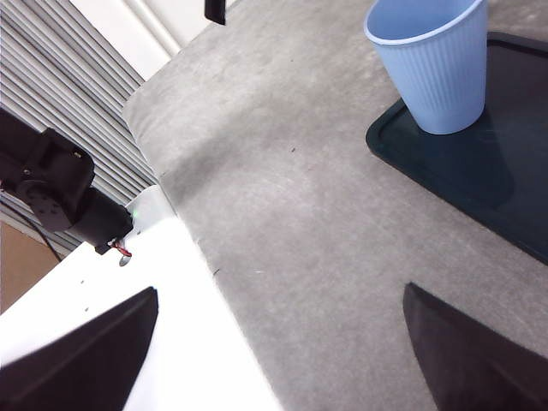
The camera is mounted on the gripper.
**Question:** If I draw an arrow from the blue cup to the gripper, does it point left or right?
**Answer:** Left

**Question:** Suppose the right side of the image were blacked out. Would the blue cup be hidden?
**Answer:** Yes

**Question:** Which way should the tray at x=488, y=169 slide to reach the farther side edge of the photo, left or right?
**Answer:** Left

